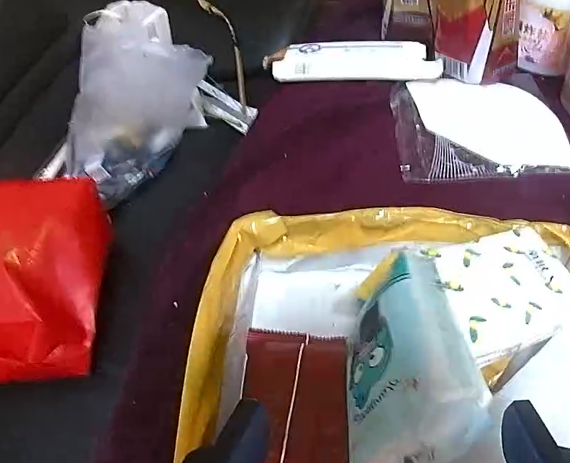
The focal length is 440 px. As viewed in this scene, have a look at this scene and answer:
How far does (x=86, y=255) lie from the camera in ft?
2.00

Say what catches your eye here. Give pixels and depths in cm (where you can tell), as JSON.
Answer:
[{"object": "red bag", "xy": [15, 278], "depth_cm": 51.8}, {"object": "gold tray", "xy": [218, 322], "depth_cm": 19.0}, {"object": "cartoon bear", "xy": [411, 373], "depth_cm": 13.3}, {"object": "clear plastic bag", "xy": [129, 91]}]

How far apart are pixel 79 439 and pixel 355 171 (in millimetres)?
533

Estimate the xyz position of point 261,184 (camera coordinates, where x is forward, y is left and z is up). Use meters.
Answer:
(0.295, 0.016, 0.031)

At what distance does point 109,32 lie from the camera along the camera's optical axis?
0.71 metres

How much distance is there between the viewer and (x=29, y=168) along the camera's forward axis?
846 millimetres

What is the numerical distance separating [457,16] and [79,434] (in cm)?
66.2

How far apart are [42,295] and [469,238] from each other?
54.0cm

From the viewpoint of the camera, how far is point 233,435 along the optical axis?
0.10 metres

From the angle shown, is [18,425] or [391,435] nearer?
[391,435]

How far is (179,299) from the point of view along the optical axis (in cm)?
24.9

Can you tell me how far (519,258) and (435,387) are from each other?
3.47 inches

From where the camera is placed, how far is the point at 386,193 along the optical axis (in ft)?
0.90

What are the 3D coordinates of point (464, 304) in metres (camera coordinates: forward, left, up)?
(0.166, -0.072, -0.029)

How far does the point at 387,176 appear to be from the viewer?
0.930 ft

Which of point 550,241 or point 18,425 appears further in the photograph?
point 18,425

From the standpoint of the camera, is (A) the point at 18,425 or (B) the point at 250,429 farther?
(A) the point at 18,425

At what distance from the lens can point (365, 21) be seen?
1.311 ft
